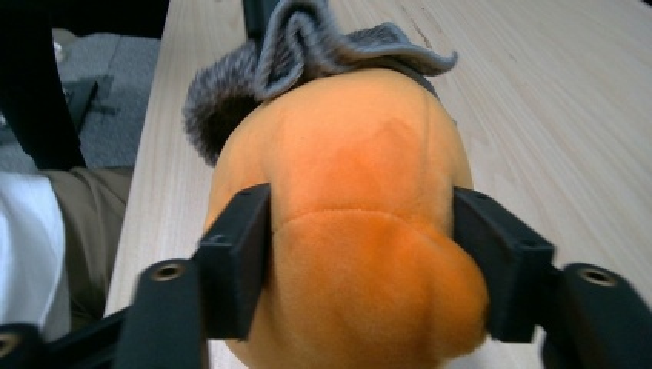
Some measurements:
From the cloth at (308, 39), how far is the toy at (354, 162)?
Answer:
71 millimetres.
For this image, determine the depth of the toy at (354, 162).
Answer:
83 millimetres.
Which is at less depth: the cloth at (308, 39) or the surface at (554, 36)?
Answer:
The cloth at (308, 39).
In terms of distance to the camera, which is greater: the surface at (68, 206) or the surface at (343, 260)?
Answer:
The surface at (68, 206).
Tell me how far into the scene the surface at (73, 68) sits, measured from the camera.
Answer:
1349 millimetres.
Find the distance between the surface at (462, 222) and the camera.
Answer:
89 millimetres.
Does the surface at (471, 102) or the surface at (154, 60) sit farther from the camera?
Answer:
The surface at (154, 60).
